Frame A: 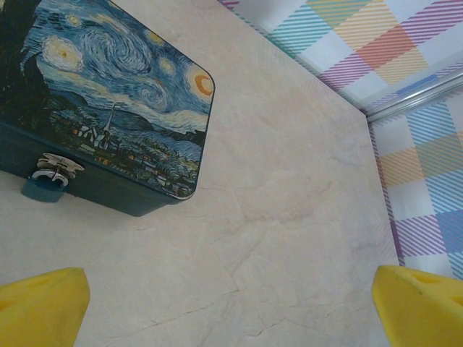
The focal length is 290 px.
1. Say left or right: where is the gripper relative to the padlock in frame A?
right
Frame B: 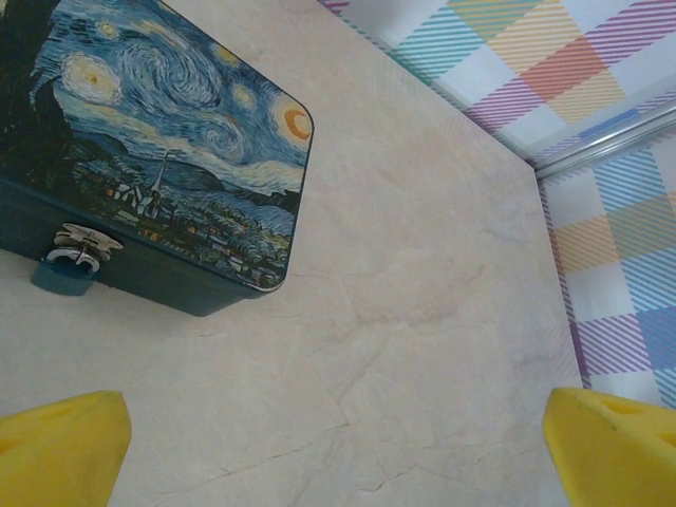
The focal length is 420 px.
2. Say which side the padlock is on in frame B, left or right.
left
